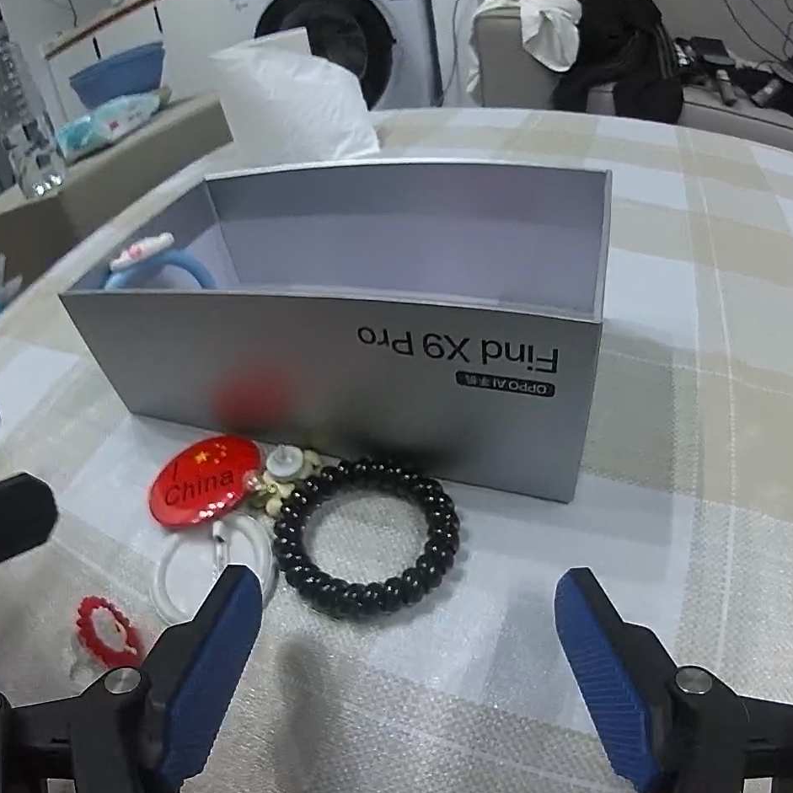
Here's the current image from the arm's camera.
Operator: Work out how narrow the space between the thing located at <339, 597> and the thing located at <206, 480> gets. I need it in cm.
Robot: 1.4
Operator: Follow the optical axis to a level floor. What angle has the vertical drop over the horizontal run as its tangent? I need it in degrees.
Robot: 43
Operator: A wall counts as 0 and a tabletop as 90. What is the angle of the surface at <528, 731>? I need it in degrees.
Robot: 90
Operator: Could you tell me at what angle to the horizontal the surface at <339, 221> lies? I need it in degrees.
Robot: 89
